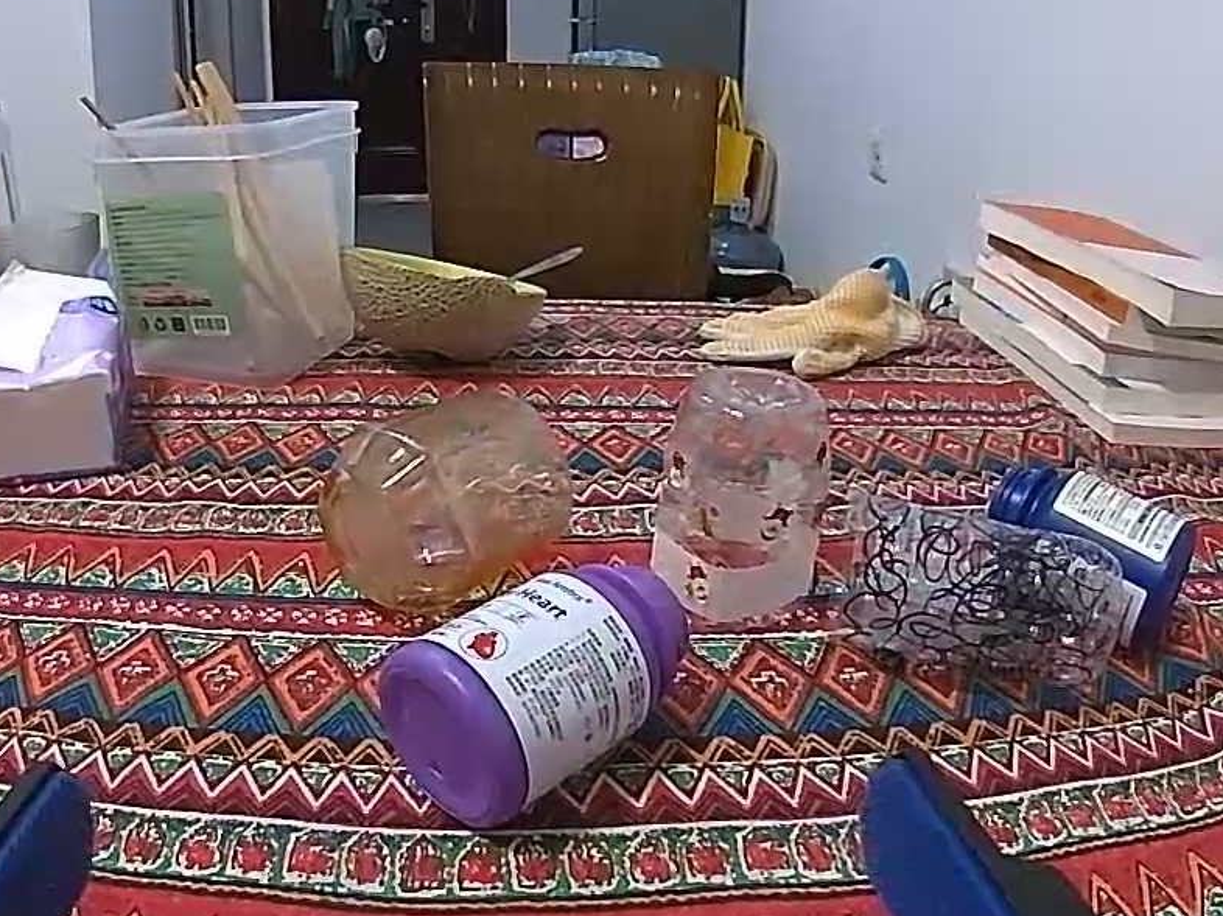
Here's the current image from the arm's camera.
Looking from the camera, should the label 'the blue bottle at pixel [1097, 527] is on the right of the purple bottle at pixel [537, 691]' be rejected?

No

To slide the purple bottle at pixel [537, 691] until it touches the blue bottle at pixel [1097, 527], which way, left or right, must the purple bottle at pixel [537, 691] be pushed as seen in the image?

Right

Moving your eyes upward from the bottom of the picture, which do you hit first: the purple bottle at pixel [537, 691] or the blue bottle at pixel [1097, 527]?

The purple bottle

